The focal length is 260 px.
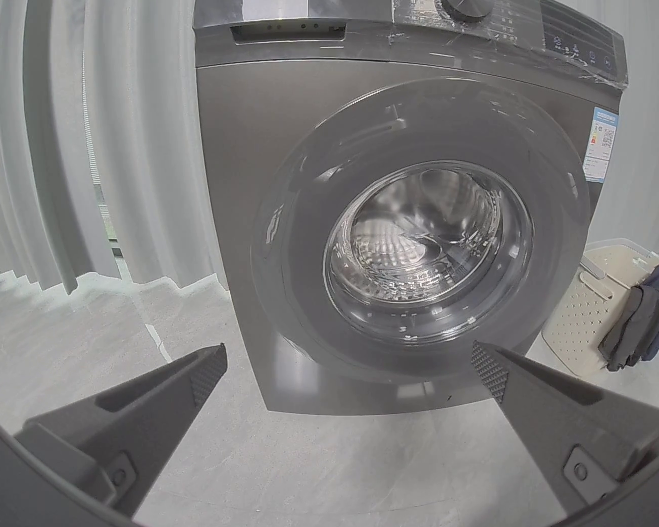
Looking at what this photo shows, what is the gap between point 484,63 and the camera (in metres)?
0.20

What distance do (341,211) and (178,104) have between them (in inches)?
30.22

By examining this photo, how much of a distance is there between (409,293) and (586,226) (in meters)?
0.33

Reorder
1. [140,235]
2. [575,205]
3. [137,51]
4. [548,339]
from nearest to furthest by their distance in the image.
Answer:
[575,205]
[137,51]
[548,339]
[140,235]

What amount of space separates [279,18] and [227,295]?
95.7cm

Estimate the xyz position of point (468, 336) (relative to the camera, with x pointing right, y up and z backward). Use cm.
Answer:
(23.0, -13.0, -41.0)

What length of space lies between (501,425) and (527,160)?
0.67 metres

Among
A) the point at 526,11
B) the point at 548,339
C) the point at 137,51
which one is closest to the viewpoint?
the point at 526,11

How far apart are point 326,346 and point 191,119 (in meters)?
0.76

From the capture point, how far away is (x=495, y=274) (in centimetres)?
40.2

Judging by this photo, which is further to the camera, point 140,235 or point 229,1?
point 140,235

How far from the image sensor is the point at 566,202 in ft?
0.86

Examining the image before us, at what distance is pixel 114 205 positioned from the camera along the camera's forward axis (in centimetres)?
80.8

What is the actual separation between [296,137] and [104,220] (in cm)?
104.0

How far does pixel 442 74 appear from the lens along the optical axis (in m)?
0.22

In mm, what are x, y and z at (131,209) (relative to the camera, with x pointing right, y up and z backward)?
(-753, 174, -848)

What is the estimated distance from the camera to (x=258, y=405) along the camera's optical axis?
649 mm

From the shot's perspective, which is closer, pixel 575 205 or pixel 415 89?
pixel 415 89

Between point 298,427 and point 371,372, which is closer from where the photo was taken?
point 371,372

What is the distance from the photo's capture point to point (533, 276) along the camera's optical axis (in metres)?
0.34

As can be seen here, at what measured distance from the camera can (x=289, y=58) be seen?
21.7 cm

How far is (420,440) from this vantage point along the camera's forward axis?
1.848 ft

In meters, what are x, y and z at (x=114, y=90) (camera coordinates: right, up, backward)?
(-0.749, 0.548, -0.619)
